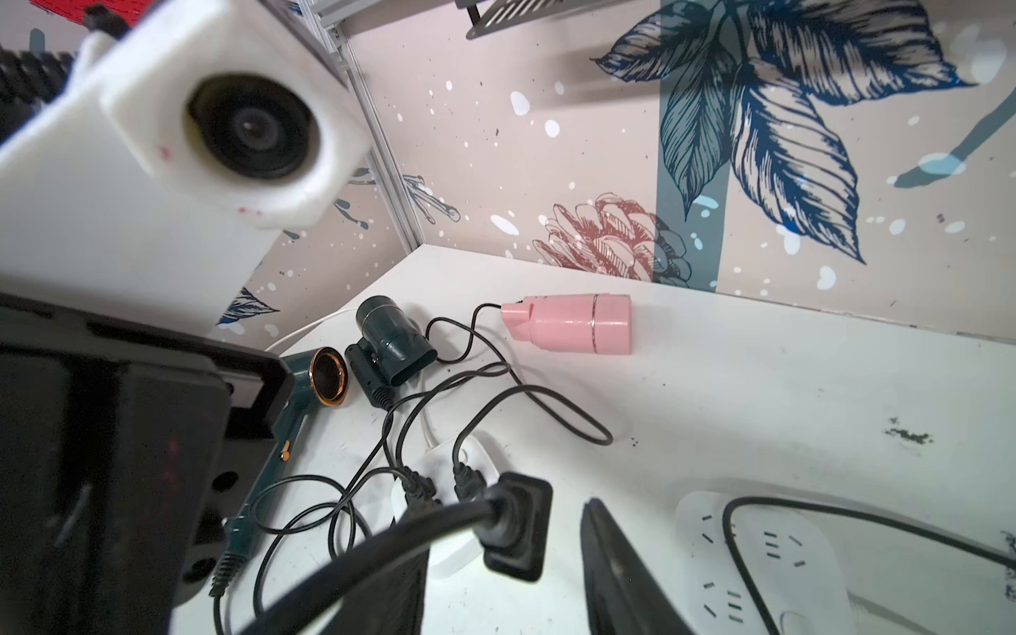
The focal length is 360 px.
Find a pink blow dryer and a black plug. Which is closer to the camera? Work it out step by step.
Pink blow dryer: at (566, 323), depth ≈ 42.4 cm
Black plug: at (471, 481), depth ≈ 31.3 cm
Comparison: 31.3 < 42.4
Closer to the camera: black plug
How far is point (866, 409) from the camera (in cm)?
32.5
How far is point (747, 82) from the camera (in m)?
0.374
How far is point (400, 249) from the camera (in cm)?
85.3
